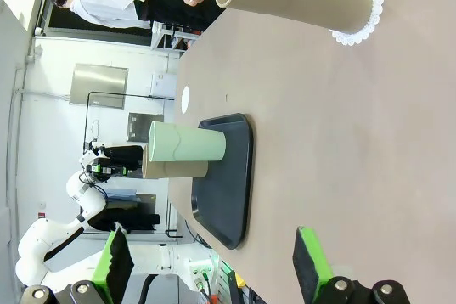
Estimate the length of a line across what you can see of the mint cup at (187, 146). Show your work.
Real span ≈ 7.0 cm
Edge pixels: (187, 127), (187, 160)
Span in pixels = 160 - 127 = 33 px
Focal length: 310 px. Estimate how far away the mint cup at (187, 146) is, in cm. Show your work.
Distance = focal length · real span / span in pixels = 310 · 7.0 / 33 = 65.8 cm
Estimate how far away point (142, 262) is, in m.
0.99
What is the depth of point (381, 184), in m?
0.27
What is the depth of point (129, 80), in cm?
433.0
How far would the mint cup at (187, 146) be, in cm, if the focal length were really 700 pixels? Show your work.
Distance = focal length · real span / span in pixels = 700 · 7.0 / 33 = 148.5 cm
